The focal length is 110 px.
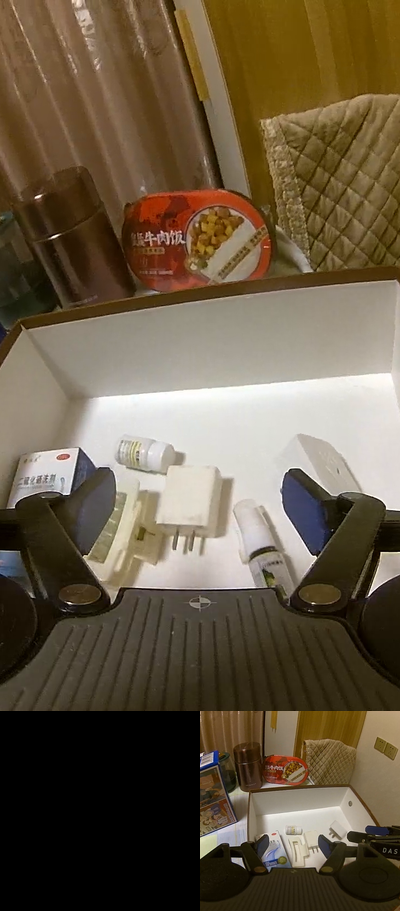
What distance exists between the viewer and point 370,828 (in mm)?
217

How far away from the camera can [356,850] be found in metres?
0.088

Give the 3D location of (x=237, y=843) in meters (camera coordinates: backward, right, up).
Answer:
(-0.301, -0.187, -0.101)

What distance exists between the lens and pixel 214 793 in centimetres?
22.6

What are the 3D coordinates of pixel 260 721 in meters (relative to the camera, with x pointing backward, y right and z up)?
(-0.893, -0.407, 0.949)

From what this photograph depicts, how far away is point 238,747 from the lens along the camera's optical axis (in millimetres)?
335

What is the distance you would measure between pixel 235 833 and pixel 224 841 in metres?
0.048

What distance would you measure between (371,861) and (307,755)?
55.5cm

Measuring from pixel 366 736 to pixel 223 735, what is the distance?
1304 millimetres

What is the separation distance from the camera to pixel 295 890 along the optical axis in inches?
1.79

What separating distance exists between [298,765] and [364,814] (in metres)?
0.327

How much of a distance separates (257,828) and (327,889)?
13.26 inches

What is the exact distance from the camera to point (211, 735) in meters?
0.745

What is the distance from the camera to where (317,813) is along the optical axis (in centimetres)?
42.5

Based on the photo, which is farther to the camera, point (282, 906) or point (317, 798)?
point (317, 798)

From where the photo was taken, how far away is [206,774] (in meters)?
0.181

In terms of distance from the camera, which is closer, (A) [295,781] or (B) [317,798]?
(B) [317,798]

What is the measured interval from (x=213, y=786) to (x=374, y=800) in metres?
0.902

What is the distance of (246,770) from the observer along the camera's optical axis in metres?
0.388

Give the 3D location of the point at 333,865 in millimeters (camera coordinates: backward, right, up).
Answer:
(-66, 22, -35)

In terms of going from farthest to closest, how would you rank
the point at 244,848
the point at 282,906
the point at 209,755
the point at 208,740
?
the point at 208,740, the point at 209,755, the point at 244,848, the point at 282,906

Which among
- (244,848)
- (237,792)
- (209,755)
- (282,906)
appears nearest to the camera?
(282,906)
